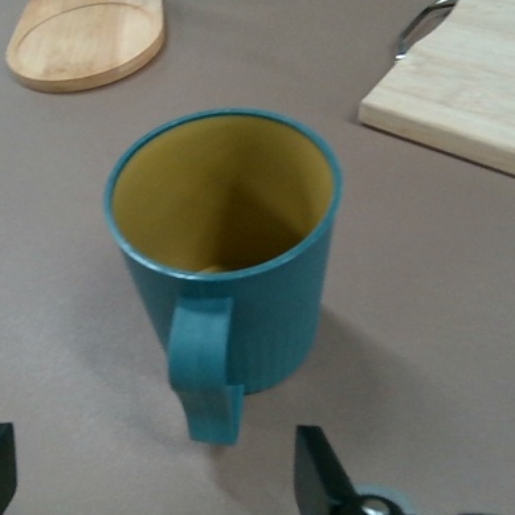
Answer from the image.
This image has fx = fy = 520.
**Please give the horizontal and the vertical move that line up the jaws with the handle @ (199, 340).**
Right: 0.014 metres / up: 0.039 metres

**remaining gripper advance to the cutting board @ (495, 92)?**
0.162 metres

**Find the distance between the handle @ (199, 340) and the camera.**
0.157 metres

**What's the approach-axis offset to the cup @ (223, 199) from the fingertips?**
0.082 metres

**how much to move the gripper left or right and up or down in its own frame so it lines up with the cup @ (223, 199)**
Right: 0.027 metres / up: 0.085 metres

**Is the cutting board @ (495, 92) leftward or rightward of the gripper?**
Right

